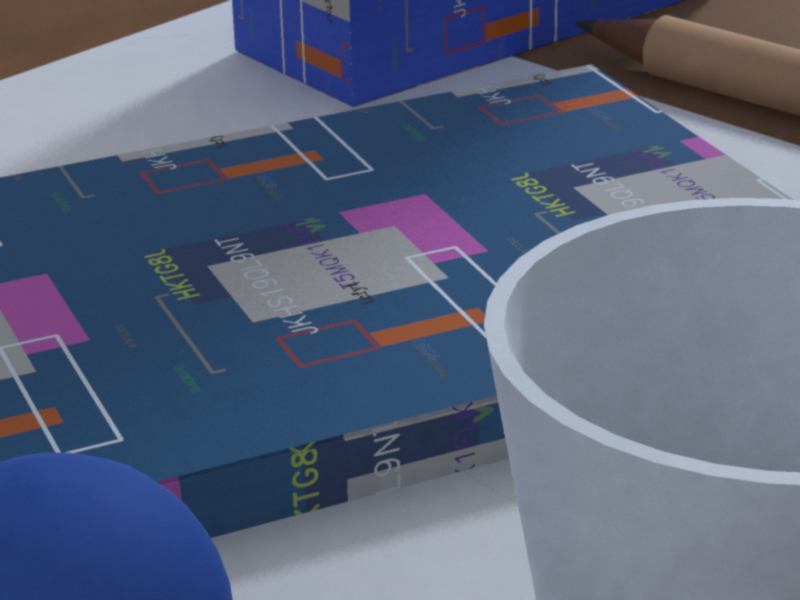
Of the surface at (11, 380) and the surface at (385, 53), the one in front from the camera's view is the surface at (11, 380).
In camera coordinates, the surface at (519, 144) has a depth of 515 mm.
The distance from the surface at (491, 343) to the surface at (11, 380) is 153 mm.
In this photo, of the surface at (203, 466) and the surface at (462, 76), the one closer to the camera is the surface at (203, 466).
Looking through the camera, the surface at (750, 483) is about 259 mm away.
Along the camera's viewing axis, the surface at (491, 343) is 293 mm out.
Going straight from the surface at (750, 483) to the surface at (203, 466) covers 149 mm.
